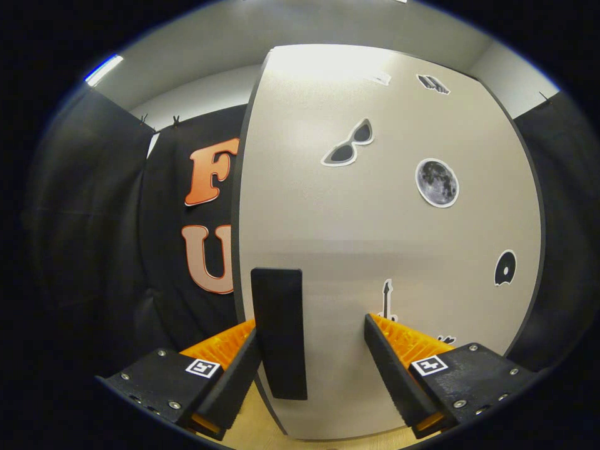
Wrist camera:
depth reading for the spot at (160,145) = 85 cm
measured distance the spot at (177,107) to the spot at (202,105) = 25 cm
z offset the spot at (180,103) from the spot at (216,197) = 19 cm
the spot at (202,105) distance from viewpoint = 91 cm
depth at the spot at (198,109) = 91 cm
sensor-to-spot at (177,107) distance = 94 cm
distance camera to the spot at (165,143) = 86 cm
